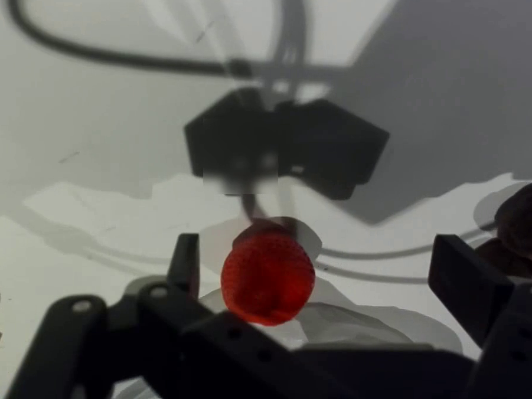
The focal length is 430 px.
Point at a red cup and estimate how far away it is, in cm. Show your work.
Pixel: (268, 278)
Opposite edges: (229, 253), (307, 300)
Span in pixels = sqrt((307 - 229)**2 + (300 - 253)**2) = 91 px
Physical span ~ 4.3 cm
Depth = focal length * physical span / span in pixels = 430 * 4.3 / 91 = 20.3 cm
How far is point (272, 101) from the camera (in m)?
0.177
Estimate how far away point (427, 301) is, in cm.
26.8
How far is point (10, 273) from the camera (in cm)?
24.4
